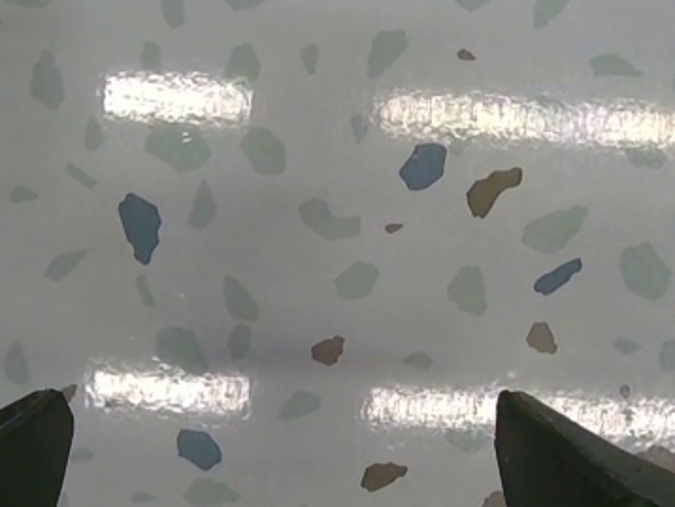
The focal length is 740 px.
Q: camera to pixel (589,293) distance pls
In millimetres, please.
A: Roughly 229 mm.
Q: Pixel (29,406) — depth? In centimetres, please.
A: The depth is 13 cm.
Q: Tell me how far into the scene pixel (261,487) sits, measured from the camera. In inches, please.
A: The camera is 9 in from pixel (261,487).
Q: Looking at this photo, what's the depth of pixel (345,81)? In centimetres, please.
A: Close to 22 cm.
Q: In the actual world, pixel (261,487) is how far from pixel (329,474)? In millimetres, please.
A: About 23 mm.
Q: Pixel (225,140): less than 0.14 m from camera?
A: No.
